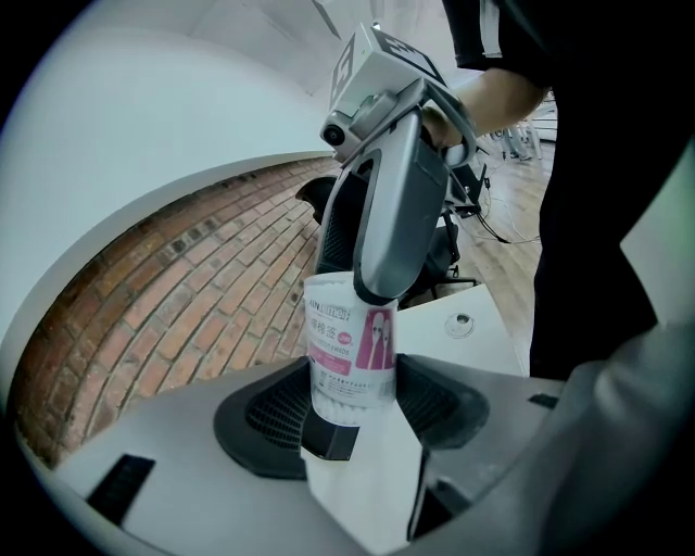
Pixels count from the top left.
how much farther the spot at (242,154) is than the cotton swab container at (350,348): 0.390 meters
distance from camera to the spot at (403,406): 0.076 meters
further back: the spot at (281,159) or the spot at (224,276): the spot at (281,159)
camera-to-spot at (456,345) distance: 0.299 meters
